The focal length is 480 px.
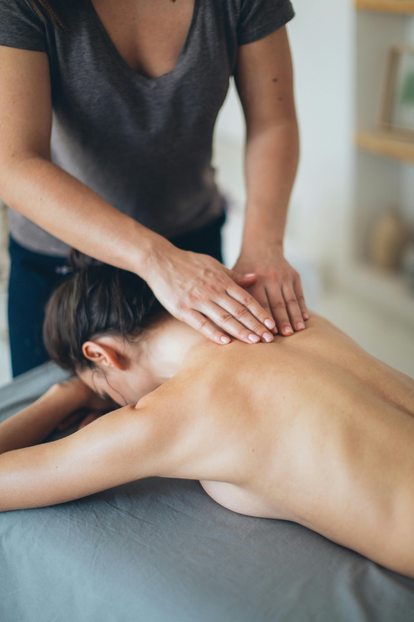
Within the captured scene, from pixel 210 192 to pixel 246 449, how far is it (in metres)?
0.89

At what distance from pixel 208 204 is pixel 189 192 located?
0.11 metres

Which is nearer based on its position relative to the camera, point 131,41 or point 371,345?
point 131,41

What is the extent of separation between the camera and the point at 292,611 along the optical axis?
2.54 feet

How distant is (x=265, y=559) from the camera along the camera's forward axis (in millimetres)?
875

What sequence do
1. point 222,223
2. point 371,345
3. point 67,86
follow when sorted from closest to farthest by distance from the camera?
point 67,86 → point 222,223 → point 371,345

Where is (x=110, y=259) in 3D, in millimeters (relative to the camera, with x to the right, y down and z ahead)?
(-207, -112, 1036)

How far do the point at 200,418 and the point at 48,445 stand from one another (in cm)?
34

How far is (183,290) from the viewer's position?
1004 millimetres

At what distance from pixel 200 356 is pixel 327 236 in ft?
8.83

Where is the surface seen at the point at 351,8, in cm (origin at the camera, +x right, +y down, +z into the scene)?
(82, -172, 274)

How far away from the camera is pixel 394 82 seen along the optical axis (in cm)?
288

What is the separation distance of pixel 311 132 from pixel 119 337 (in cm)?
263

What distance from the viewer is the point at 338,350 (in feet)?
3.30

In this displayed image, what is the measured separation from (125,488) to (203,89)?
97cm

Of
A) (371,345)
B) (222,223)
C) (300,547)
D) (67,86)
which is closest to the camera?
(300,547)

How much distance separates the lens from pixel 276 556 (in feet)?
2.89

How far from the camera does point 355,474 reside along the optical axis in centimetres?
81

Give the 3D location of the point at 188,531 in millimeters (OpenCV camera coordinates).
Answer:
(-37, 438, 957)

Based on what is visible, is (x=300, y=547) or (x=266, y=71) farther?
(x=266, y=71)

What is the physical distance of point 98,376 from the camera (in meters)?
1.27

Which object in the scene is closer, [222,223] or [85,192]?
[85,192]

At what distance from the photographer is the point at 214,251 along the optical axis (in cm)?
157
